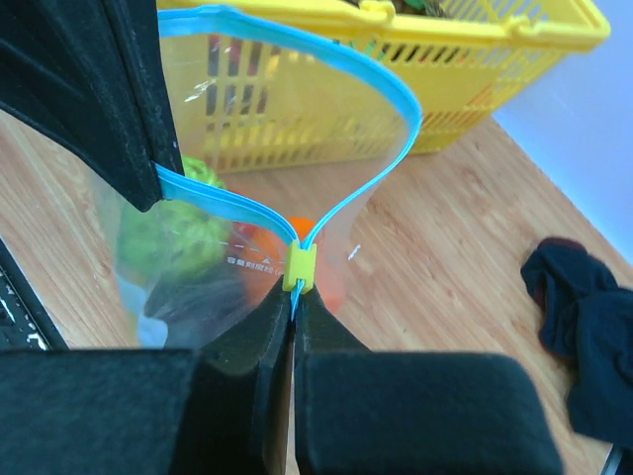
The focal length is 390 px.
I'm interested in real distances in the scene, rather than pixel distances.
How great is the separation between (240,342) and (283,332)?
0.013 meters

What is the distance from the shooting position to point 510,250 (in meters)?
0.553

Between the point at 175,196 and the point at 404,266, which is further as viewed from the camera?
the point at 404,266

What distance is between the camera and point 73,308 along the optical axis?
13.52 inches

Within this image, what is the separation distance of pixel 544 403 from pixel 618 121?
0.429 meters

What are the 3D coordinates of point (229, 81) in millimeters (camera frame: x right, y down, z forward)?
(-65, -120, 300)

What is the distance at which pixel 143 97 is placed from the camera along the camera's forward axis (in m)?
0.109

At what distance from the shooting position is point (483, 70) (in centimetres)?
38.2

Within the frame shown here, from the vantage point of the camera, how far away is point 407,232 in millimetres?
506

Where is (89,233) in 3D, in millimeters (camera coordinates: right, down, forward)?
(-220, -2, 375)

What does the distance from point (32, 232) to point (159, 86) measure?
1.095ft

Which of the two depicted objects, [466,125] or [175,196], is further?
[466,125]

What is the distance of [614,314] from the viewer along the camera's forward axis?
1.511ft

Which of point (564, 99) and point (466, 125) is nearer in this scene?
point (466, 125)

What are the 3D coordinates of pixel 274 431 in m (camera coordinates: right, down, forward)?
(-0.007, 0.036, 0.069)

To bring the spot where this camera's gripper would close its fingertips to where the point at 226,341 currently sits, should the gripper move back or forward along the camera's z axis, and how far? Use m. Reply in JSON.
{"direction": "back", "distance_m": 0.065}

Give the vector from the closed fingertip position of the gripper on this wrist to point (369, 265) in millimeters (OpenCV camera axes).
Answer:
(74, 17, 315)

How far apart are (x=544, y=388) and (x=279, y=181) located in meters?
0.414

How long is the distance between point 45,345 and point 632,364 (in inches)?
24.29

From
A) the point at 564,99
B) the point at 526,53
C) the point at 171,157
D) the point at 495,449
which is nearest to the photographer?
the point at 495,449

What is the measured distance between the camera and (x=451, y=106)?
43.8 cm

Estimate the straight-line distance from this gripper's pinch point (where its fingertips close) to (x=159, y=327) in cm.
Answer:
9.1

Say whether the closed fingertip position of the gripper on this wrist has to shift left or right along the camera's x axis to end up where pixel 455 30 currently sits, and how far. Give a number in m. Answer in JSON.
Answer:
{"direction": "right", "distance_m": 0.120}

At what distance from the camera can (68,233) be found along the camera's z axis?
0.369 meters

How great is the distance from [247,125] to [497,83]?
0.279 meters

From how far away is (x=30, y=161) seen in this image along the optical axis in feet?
1.268

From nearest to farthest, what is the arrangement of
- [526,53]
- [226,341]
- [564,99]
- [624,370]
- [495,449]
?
[495,449] < [226,341] < [526,53] < [624,370] < [564,99]
